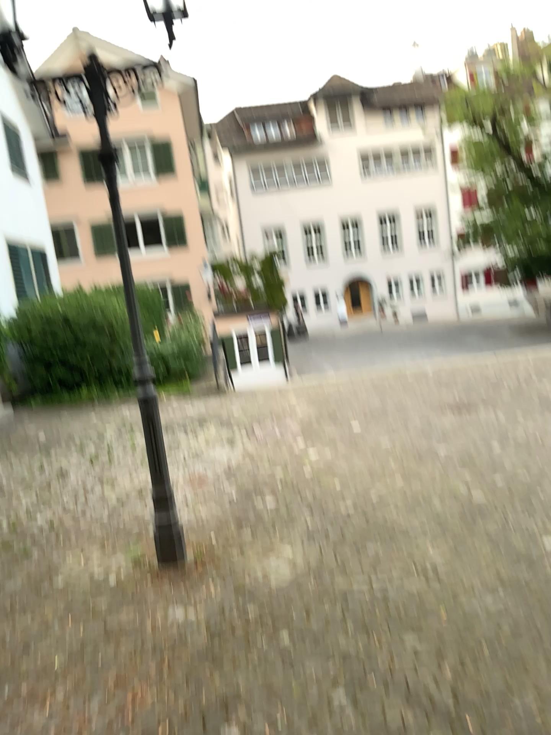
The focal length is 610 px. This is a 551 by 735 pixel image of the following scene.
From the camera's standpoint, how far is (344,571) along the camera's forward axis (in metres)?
3.62

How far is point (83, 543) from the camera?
4.63 metres

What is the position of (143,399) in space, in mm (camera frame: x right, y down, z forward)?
(-801, 203, 3699)

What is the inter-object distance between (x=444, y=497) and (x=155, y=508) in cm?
225

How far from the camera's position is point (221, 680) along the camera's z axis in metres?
2.61

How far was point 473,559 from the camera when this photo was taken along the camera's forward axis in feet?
11.8

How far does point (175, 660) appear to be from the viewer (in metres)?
2.82

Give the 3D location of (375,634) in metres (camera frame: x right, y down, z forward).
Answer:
(0.46, 1.25, 2.86)

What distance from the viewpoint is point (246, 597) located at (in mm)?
3396

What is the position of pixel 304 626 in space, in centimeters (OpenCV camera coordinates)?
(13, 127, 301)

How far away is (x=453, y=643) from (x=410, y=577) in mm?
732

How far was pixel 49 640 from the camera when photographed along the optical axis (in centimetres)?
317

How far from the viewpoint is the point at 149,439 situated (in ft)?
12.6

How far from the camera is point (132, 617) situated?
3324mm
